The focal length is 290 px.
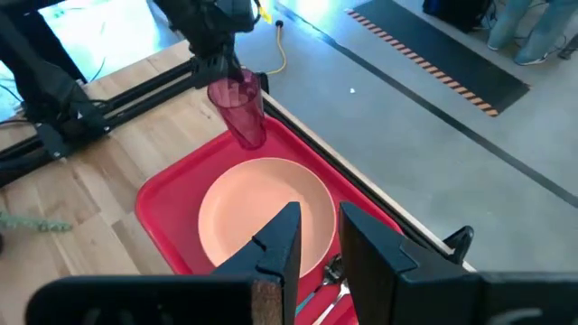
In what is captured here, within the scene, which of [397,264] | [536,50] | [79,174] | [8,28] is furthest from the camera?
[536,50]

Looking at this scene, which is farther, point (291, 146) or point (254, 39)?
point (254, 39)

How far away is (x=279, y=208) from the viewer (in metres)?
0.585

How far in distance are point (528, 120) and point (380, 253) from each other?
7.986 feet

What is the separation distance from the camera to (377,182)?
162.7cm

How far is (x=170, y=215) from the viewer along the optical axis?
0.570m

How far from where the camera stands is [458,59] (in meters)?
2.235

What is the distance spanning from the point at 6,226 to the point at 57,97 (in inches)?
9.92

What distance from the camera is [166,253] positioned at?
51.8 centimetres

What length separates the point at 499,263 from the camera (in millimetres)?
1404

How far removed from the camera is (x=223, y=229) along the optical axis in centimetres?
55.3

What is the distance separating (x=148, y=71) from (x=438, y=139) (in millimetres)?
1654

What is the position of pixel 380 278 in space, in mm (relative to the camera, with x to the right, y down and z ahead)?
(20, 27, 68)

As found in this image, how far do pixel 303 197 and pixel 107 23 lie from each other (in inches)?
103.01

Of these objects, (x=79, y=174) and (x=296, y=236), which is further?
(x=79, y=174)

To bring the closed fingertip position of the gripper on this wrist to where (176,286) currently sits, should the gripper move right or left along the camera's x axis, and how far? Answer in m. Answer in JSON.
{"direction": "left", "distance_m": 0.024}

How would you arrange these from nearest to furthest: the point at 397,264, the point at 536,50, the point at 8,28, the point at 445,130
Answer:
the point at 397,264, the point at 8,28, the point at 445,130, the point at 536,50

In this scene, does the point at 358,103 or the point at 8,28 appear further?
the point at 358,103

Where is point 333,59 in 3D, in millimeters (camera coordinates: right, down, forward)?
(292, -783, 2194)

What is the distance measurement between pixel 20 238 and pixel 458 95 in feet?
7.566

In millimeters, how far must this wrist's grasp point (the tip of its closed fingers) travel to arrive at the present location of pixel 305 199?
488

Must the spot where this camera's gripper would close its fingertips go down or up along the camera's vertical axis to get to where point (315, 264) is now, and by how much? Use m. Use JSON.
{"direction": "down", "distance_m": 0.152}

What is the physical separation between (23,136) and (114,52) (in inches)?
72.63

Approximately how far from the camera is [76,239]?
1.767 ft

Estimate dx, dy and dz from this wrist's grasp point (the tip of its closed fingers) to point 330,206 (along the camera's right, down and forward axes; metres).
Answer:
(0.057, 0.064, 0.451)

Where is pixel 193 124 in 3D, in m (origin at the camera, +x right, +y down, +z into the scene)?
(-0.242, -0.094, 0.700)

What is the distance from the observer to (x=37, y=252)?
1.717ft
